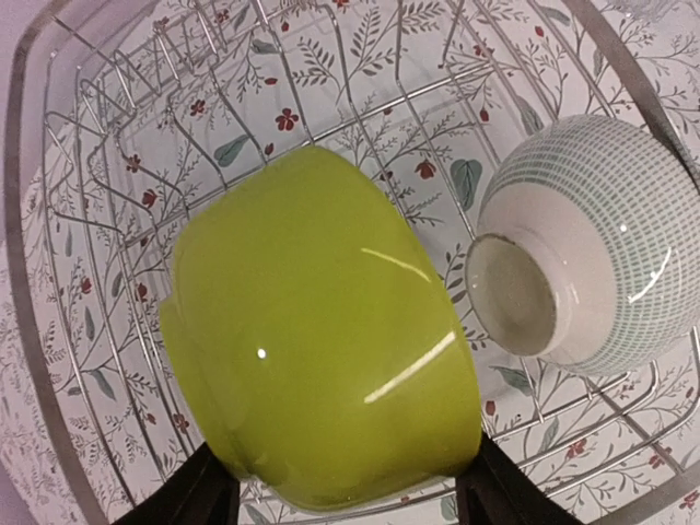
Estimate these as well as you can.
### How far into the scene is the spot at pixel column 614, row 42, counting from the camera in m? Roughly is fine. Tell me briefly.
About 0.19 m from the camera.

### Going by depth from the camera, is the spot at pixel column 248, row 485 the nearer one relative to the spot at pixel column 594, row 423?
No.

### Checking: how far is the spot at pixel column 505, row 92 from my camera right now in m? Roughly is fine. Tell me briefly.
About 0.21 m.

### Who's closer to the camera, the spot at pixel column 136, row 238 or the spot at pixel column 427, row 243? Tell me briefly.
The spot at pixel column 427, row 243 is nearer the lens.

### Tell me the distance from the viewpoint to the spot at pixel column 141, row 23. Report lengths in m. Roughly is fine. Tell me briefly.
Looks like 0.29 m.

